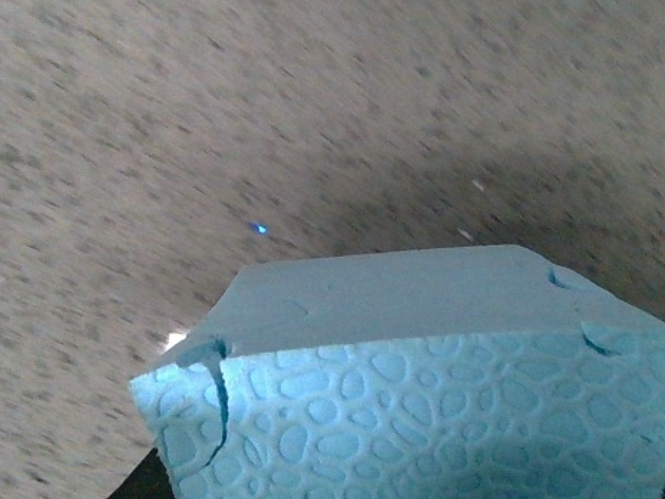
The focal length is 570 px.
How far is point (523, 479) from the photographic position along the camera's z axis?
0.067m

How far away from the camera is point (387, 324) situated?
0.236 ft

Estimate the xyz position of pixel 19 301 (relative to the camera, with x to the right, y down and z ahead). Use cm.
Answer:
(-9.2, 1.5, 16.9)

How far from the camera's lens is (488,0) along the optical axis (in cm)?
15.1

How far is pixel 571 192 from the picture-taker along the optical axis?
0.495 feet

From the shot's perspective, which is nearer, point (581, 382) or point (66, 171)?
point (581, 382)

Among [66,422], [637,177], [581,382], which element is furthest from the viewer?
[66,422]

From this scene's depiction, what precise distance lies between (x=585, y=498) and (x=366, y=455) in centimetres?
2.7

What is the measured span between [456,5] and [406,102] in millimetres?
29

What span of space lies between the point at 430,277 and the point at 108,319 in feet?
0.361

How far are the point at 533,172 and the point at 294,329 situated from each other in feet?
0.336

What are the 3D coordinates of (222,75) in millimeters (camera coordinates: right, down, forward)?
(-31, -49, 159)

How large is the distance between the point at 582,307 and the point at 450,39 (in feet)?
0.334

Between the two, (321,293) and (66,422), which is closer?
(321,293)

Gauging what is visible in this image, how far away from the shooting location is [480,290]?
83 mm

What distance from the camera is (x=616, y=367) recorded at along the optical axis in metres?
0.066

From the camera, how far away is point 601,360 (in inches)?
2.60

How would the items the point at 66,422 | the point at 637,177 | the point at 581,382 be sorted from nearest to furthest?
the point at 581,382 < the point at 637,177 < the point at 66,422

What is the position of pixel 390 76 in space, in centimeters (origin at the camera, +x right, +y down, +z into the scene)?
(1.6, -4.7, 15.5)

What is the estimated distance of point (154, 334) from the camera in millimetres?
164

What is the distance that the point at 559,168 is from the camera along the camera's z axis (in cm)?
15.1

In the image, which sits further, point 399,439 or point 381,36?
point 381,36

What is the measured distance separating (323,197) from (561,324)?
9.8 centimetres
